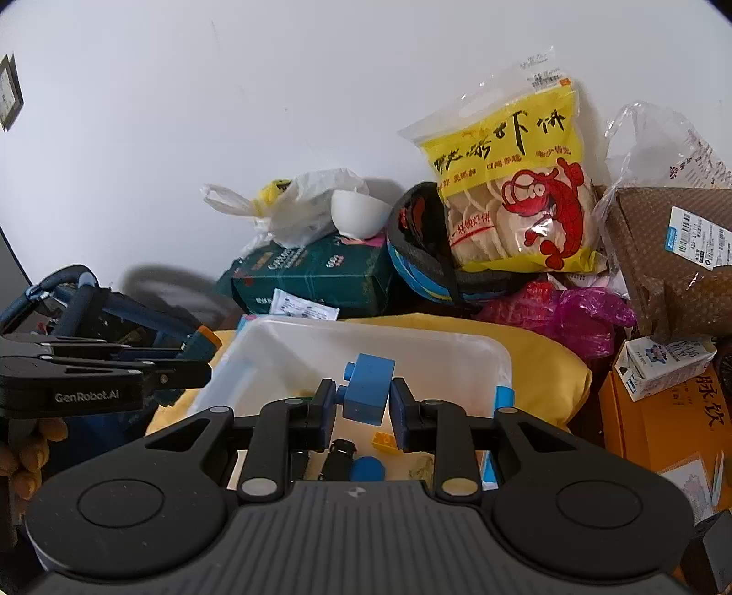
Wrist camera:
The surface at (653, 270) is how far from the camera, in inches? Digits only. 9.3
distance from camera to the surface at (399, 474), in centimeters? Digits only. 33.3
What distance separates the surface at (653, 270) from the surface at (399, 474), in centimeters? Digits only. 33.5
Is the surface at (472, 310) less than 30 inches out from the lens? yep
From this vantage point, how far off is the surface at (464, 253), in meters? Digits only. 0.450
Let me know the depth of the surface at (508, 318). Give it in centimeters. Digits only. 41.5
